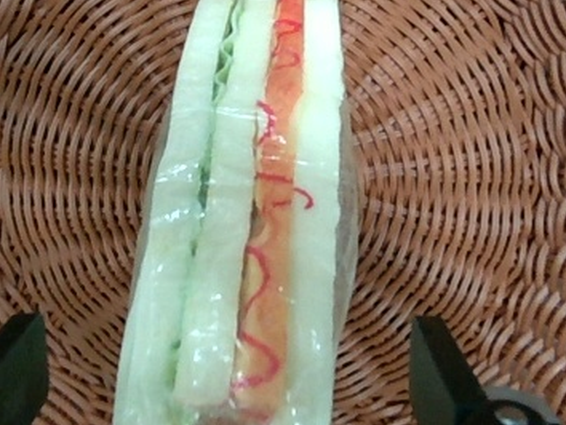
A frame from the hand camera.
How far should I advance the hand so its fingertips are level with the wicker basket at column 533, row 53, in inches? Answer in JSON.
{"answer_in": 2.9}
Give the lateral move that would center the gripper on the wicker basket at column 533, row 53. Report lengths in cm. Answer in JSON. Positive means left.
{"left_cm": -10.6}
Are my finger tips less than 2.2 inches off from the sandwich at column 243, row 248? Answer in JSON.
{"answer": true}
